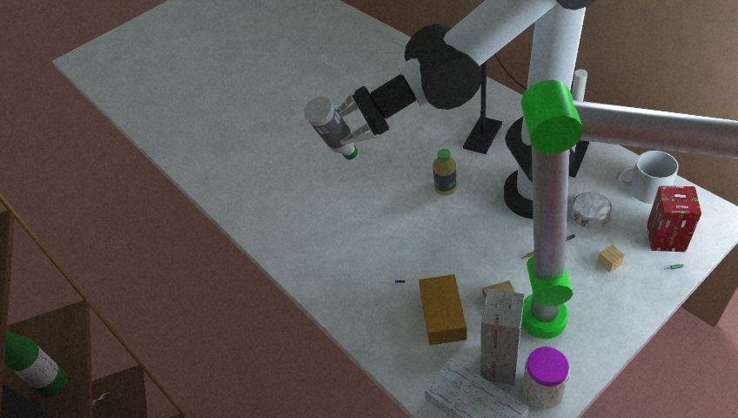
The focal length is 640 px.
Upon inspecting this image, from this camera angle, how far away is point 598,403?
5.909ft

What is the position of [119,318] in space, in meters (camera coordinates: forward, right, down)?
(2.200, -0.859, 0.376)

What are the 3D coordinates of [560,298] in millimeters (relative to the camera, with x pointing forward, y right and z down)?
(1171, 352, 164)

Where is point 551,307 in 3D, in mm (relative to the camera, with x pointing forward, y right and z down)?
(1217, 347, 188)

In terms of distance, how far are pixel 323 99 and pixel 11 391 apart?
2.663 feet

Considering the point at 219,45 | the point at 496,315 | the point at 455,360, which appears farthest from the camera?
the point at 219,45

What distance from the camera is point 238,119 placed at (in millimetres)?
1838

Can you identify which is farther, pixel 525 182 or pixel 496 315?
pixel 525 182

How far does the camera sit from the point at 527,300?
50.91 inches

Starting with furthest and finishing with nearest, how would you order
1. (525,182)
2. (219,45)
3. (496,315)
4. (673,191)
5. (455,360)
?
(219,45)
(525,182)
(673,191)
(455,360)
(496,315)

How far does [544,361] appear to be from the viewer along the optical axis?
3.707 feet

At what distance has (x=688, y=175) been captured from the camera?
164.3cm

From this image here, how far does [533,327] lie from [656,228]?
347 millimetres

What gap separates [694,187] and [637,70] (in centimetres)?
39.8

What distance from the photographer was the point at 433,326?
4.148 feet

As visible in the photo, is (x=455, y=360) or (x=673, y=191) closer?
(x=455, y=360)

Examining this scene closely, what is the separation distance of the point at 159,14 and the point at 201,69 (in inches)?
16.36

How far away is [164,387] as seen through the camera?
2006 mm

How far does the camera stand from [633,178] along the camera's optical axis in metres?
1.460

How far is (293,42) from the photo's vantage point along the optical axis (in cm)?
205.8

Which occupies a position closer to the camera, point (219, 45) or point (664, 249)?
point (664, 249)

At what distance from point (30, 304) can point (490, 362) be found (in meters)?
1.818

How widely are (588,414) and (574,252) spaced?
2.092 feet
